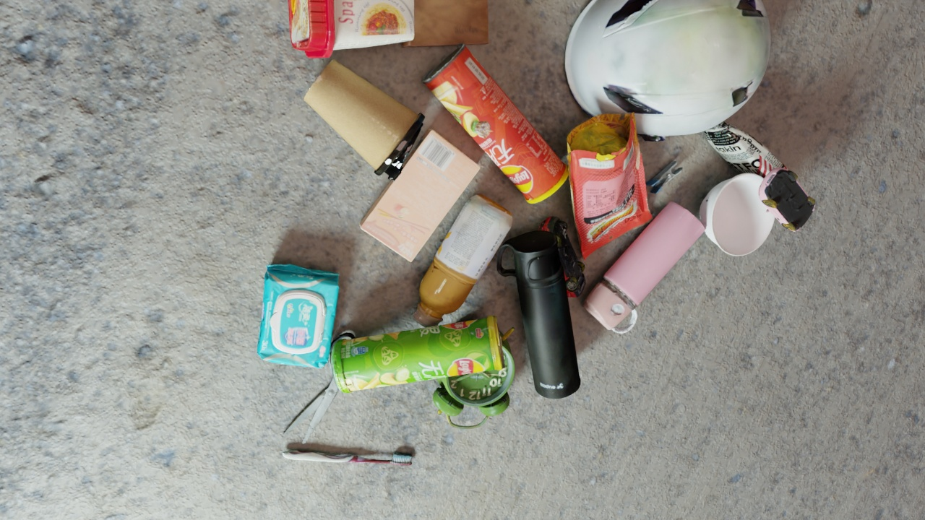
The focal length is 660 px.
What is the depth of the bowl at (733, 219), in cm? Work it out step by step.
Edges: (726, 179), (749, 254)
Real span across the line of sight: about 11.3 cm
Span in pixels = sqrt((749 - 726)^2 + (254 - 179)^2) = 78 px
Depth = focal length * real span / span in pixels = 660 * 11.3 / 78 = 95.6 cm
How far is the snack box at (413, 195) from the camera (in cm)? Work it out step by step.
Edges: (456, 147), (384, 245)
Real span across the line of sight: about 15.9 cm
Span in pixels = sqrt((456 - 384)^2 + (245 - 147)^2) = 122 px
Depth = focal length * real span / span in pixels = 660 * 15.9 / 122 = 86.0 cm
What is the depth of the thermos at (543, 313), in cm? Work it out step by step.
Edges: (523, 233), (561, 398)
Real span across the line of sight: about 23.5 cm
Span in pixels = sqrt((561 - 523)^2 + (398 - 233)^2) = 169 px
Depth = focal length * real span / span in pixels = 660 * 23.5 / 169 = 91.8 cm
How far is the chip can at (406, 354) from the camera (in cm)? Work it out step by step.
Edges: (332, 368), (501, 342)
Real span across the line of sight: about 22.1 cm
Span in pixels = sqrt((501 - 332)^2 + (368 - 342)^2) = 171 px
Depth = focal length * real span / span in pixels = 660 * 22.1 / 171 = 85.3 cm
